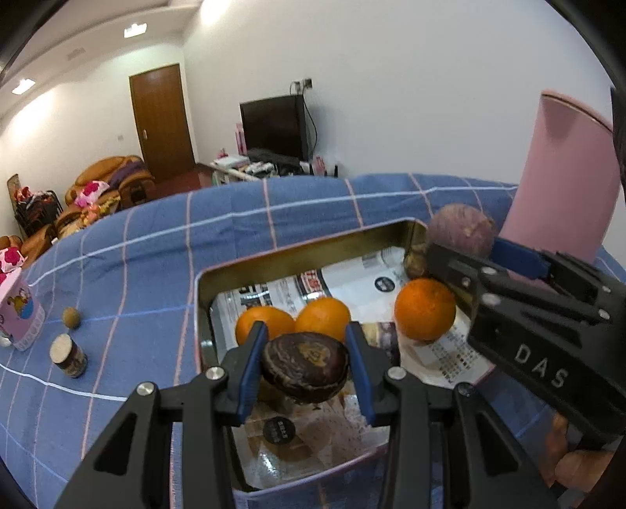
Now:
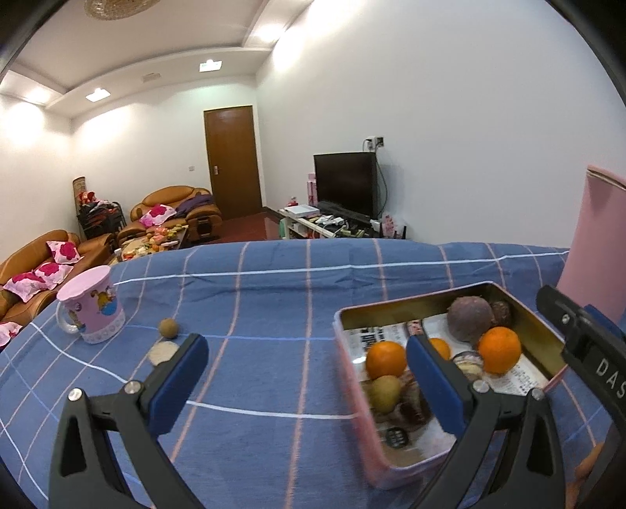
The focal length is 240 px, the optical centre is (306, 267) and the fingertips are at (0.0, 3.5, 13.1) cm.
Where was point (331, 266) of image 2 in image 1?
[212, 217]
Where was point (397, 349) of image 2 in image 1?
[274, 315]
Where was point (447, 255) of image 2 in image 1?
[355, 188]
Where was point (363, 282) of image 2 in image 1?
[246, 231]
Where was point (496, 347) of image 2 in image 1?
[418, 306]
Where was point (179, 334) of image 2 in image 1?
[81, 322]
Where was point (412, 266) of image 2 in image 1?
[308, 205]
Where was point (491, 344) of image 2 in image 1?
[412, 303]
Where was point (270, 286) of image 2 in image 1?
[152, 252]
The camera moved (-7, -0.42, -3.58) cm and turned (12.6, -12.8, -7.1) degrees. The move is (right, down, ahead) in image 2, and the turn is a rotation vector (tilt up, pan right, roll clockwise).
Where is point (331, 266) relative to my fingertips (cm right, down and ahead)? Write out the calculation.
Same point in image 1: (212, 217)
Lens distortion: too large to triangulate
Estimated depth ≈ 28.9 cm
Right of the camera = (x - centre x) × depth / focal length = (331 - 306) × 28.9 / 240 = 3.0 cm
Down from the camera = (y - centre y) × depth / focal length = (266 - 267) × 28.9 / 240 = -0.1 cm
From the fingertips = (right, down, depth) - fingertips = (3.0, -0.1, 28.9) - (0.0, 3.5, 13.1) = (3.0, -3.6, 15.8) cm
Would the fingertips close on that exact spot? no
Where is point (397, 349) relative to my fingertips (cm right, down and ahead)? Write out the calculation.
Same point in image 1: (274, 315)
Lens distortion: too large to triangulate
Estimated depth ≈ 17.9 cm
Right of the camera ≈ 7.5 cm
Down from the camera ≈ 6.6 cm
From the fingertips = (right, down, depth) - fingertips = (7.5, 6.6, 17.9) - (0.0, 3.5, 13.1) = (7.5, 3.1, 4.8) cm
Would the fingertips close on that exact spot? no
